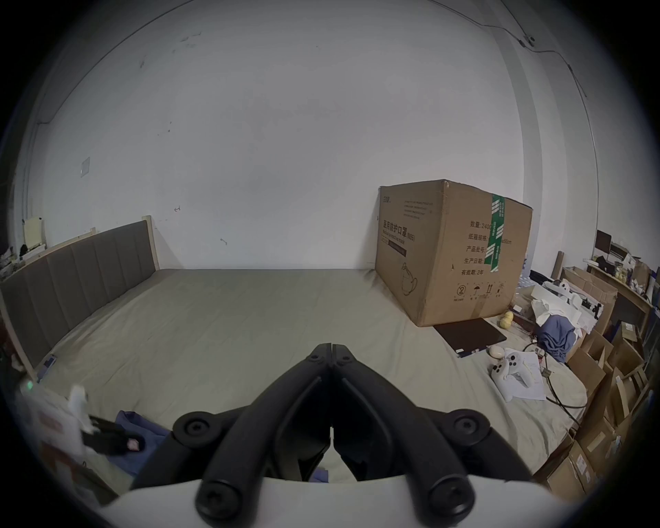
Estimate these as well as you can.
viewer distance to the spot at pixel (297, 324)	24.5 in.
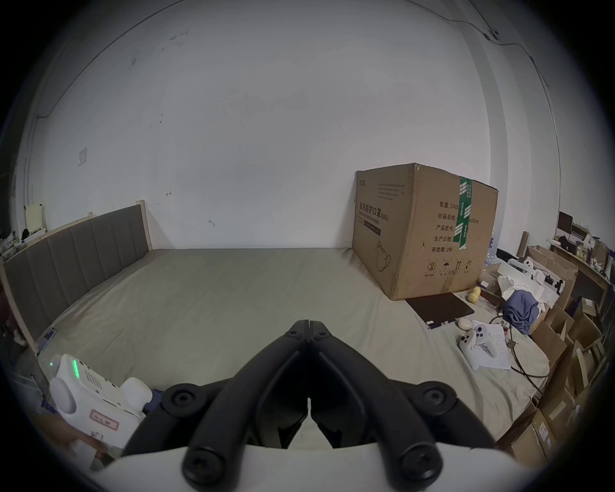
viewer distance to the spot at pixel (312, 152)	39.0 in.
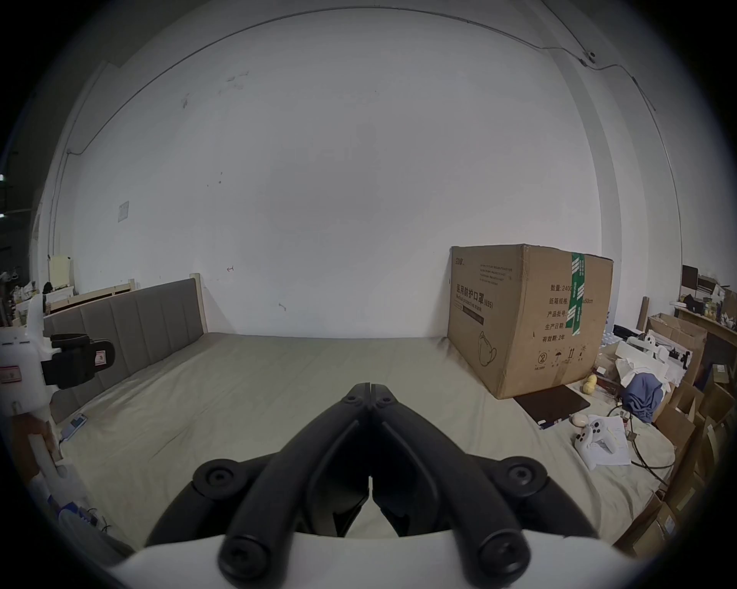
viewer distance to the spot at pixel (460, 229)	42.3 in.
